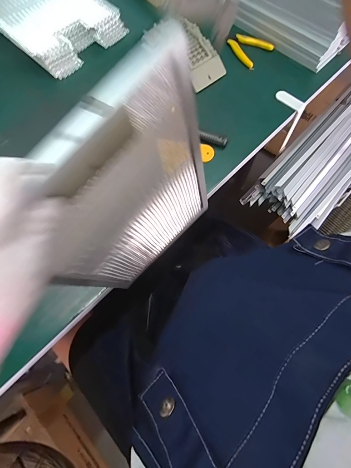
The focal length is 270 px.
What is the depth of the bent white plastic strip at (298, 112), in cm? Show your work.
Endpoints: (278, 91), (282, 152)
True span ~ 13.8 cm
Span in the image = sqrt((282 - 278)**2 + (152 - 91)**2) = 61 px
Distance from the camera = focal length * true span / span in the image = 270 * 13.8 / 61 = 61.1 cm
